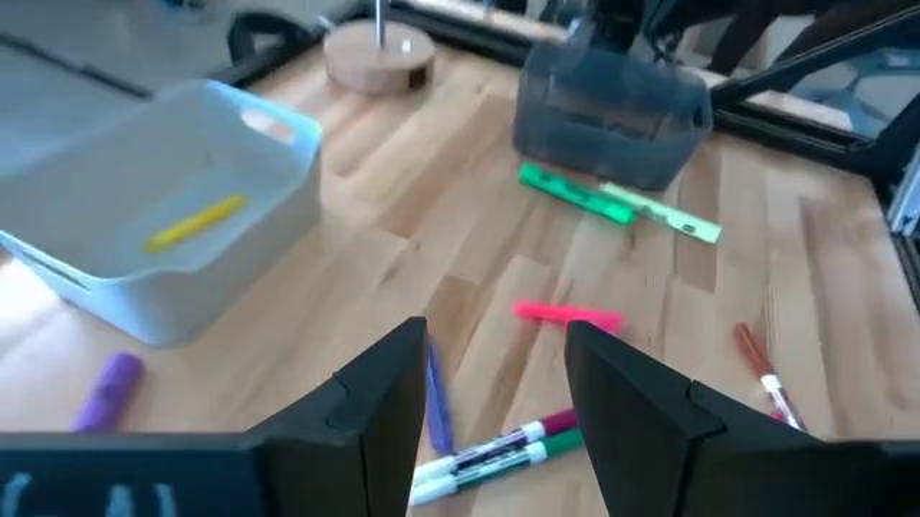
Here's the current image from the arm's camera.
<question>If the green marker near (x=538, y=178) were moved slightly leftward in the frame, would it get farther from the purple marker near (x=117, y=382) in the image?</question>
<answer>No.</answer>
<question>If something struck the purple marker near (x=117, y=382) on its right as seen in the photo, would the purple marker near (x=117, y=382) move toward the middle or the edge of the frame?</question>
<answer>The edge.</answer>
<question>Suppose the gripper grabbed at its current spot and missed the green marker near (x=538, y=178); from the camera's view, was the miss to the right or left of the green marker near (x=538, y=178)?</question>
<answer>Left.</answer>
<question>Turn the image a quarter turn counterclockwise. Which of the green marker near (x=538, y=178) or the purple marker near (x=117, y=382) would then be further right?</question>
<answer>The purple marker.</answer>
